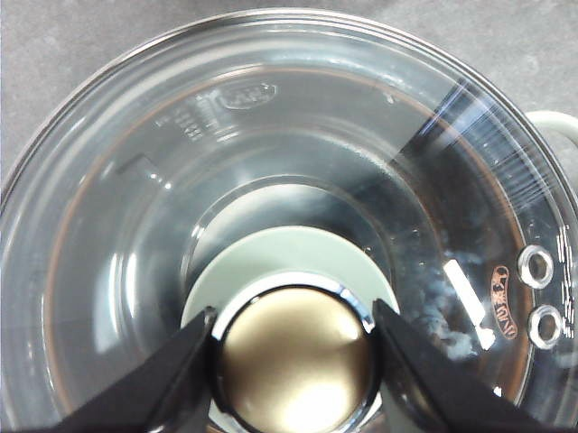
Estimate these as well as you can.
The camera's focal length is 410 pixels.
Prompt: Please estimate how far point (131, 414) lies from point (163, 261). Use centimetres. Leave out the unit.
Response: 17.2

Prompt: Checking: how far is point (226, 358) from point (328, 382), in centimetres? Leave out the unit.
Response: 2.4

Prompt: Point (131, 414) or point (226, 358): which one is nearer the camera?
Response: point (131, 414)

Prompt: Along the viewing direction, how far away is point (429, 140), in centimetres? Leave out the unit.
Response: 19.1

